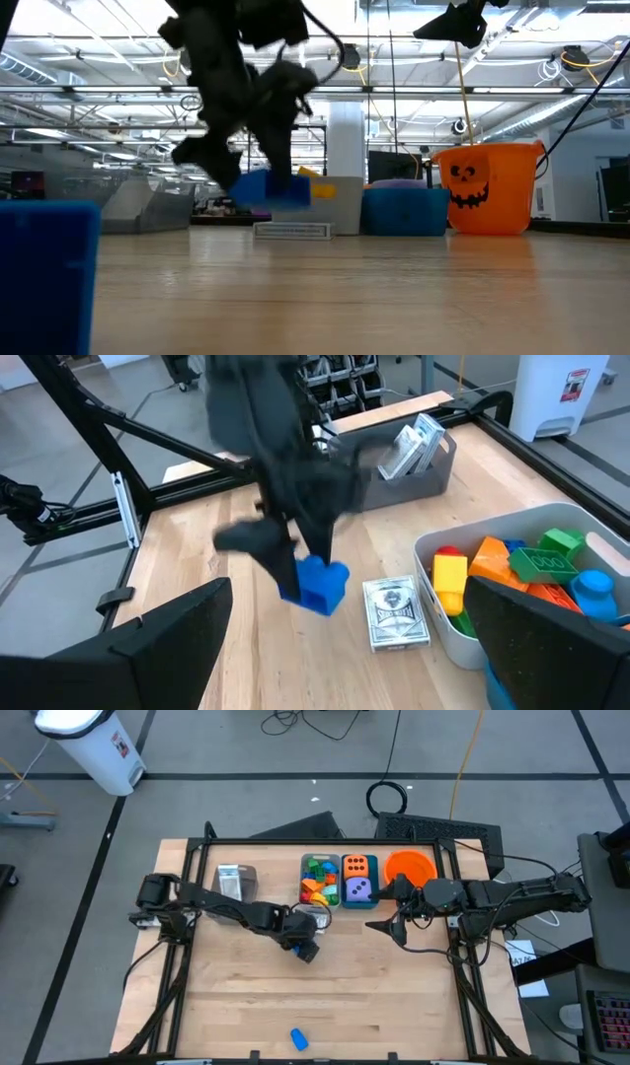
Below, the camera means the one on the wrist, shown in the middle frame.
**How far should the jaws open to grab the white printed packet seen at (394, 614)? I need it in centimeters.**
6.6 centimetres

